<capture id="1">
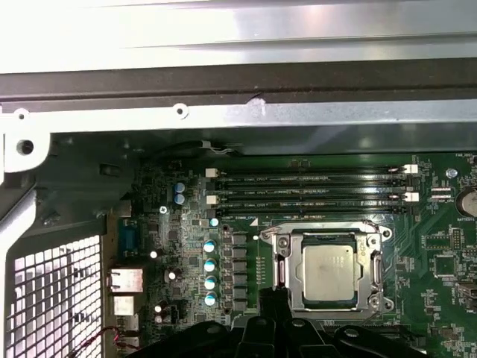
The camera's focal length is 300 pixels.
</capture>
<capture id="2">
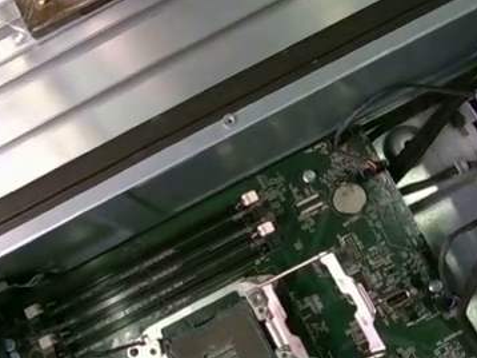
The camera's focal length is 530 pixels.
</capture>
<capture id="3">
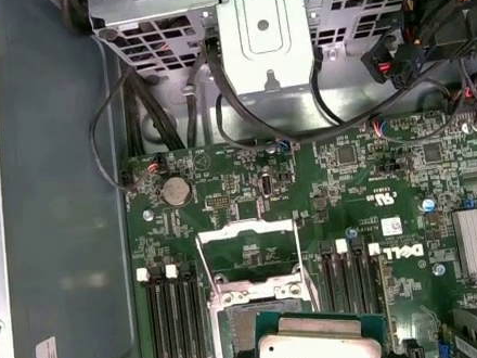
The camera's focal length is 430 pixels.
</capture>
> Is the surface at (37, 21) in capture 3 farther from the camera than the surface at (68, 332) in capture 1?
Yes.
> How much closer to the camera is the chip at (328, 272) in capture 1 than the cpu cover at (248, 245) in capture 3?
78 millimetres.
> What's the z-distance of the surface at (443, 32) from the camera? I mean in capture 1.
About 252 millimetres.
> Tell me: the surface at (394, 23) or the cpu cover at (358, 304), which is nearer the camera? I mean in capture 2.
The surface at (394, 23).
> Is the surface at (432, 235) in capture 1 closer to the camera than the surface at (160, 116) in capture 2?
No.
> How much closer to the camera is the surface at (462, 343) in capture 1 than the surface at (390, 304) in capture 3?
62 millimetres.
